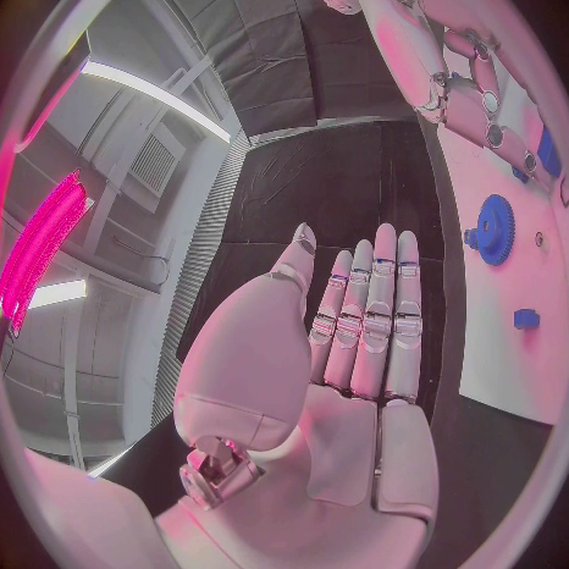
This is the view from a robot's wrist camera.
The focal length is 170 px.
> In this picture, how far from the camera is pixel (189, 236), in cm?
144.1 centimetres
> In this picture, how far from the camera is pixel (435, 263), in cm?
51.9 centimetres
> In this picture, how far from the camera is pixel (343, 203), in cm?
74.6 centimetres
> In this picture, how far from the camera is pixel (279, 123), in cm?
104.3 centimetres
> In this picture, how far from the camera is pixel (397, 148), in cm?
67.6 centimetres
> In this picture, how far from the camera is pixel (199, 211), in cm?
145.3 centimetres
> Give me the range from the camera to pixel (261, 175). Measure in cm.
107.5 centimetres
